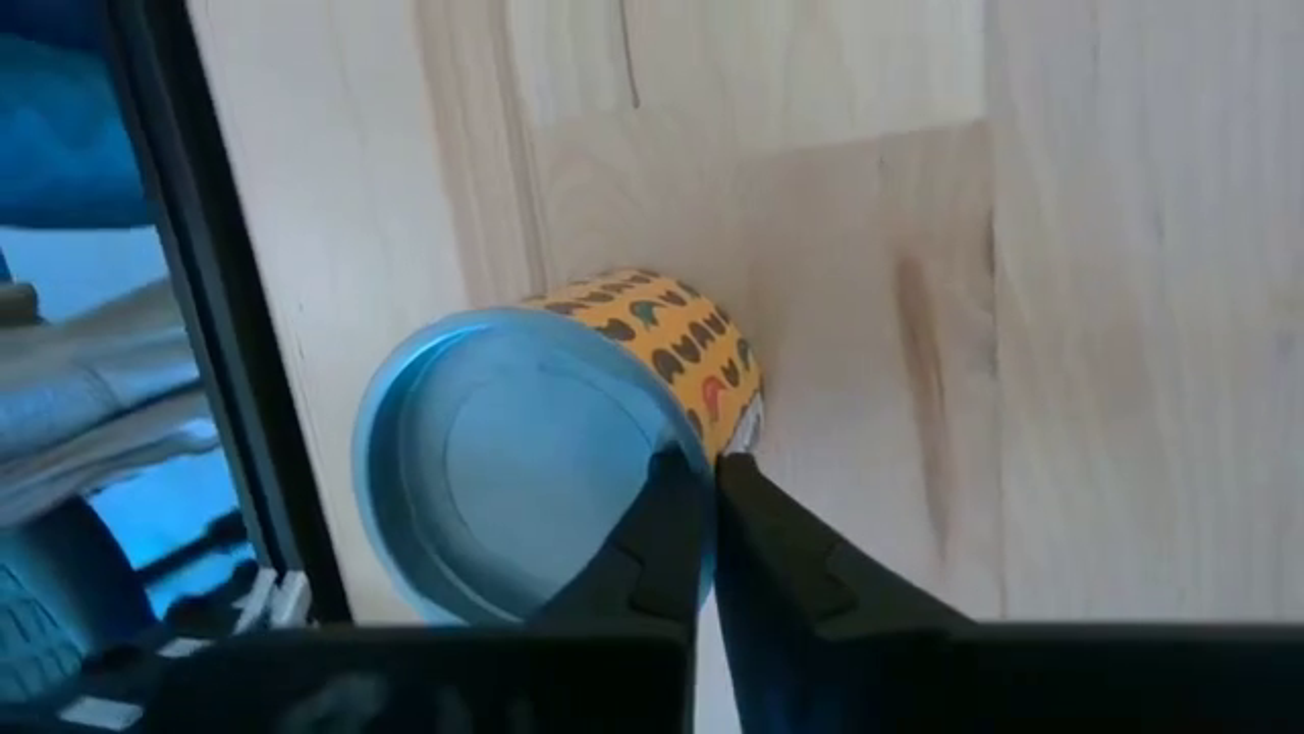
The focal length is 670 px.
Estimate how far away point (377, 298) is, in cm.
17.6
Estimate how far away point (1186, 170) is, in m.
0.114
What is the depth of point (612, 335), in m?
0.101
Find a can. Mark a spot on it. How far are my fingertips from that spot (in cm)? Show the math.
Where the fingertips would meet: pixel (714, 479), depth: about 10.9 cm
Can: pixel (526, 400), depth: about 11.5 cm
Forward = object depth - fingertip depth = 11.5 - 10.9 = 0.6 cm
Right of the fingertips: about -3.2 cm
Down from the fingertips: about -1.3 cm
Straight-line distance = sqrt(forward^2 + right^2 + down^2) = sqrt(0.6^2 + (-3.2)^2 + (-1.3)^2) = 3.5 cm
